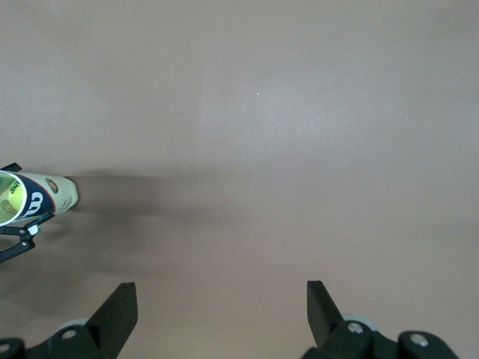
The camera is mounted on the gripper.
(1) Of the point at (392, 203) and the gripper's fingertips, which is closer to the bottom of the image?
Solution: The gripper's fingertips
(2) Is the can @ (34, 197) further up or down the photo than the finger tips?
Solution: Up
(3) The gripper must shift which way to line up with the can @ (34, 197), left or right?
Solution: Left
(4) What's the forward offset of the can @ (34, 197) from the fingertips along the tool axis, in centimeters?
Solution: 25 cm
